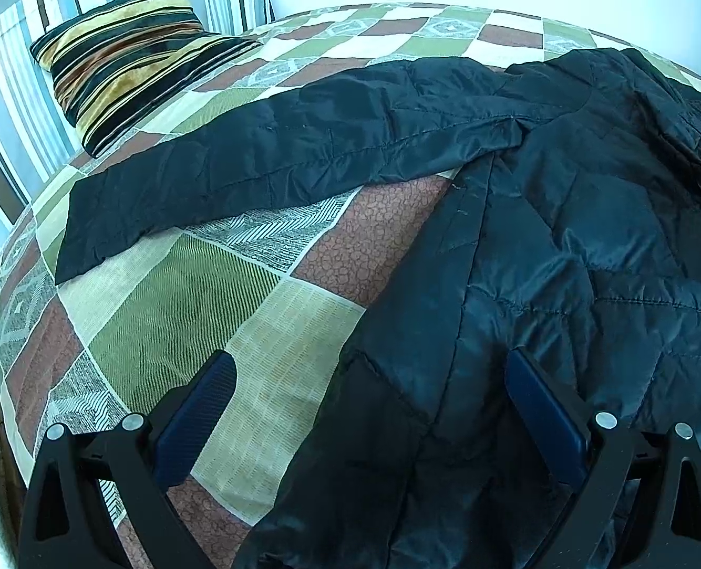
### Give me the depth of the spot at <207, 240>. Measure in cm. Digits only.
19.1

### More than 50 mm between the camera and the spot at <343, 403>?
yes

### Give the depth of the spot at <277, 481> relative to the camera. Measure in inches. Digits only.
4.3

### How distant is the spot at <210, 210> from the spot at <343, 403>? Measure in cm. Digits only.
15.5

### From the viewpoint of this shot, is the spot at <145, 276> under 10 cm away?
no

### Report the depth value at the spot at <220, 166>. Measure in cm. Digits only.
20.5

